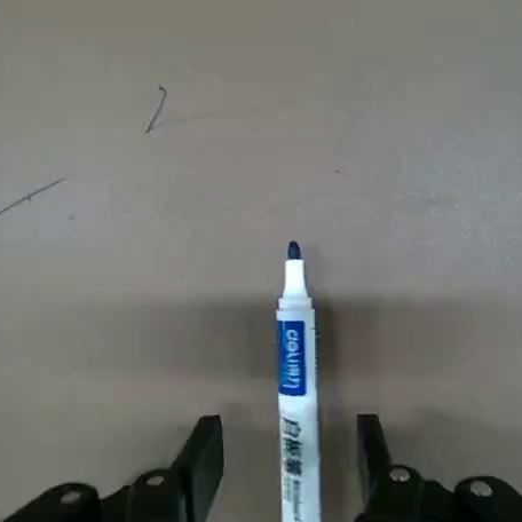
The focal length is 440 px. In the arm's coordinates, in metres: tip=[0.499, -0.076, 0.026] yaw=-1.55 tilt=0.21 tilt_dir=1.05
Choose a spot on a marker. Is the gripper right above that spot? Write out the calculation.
Marker: pixel (297, 377)
Spot straight below the gripper: (291, 431)
Offset right in the picture ≈ 0.002 m
Offset up in the picture ≈ 0.019 m
Picture right, in the arm's axes = (cos(yaw), sin(yaw)) = (cos(-1.55), sin(-1.55)) = (0.021, -1.000)
Picture up, in the arm's axes = (-sin(yaw), cos(yaw)) = (1.000, 0.021)
Move = offset right × picture right + offset up × picture up = 0.002 × (0.021, -1.000) + 0.019 × (1.000, 0.021) = (0.019, -0.002) m
New position = tip + move = (0.499, -0.076) + (0.019, -0.002) = (0.518, -0.078) m
Distance to move = √(0.019² + (-0.002)²) = 0.019 m
Lined up (within 0.02 m)? 0.019 < 0.02, so yes
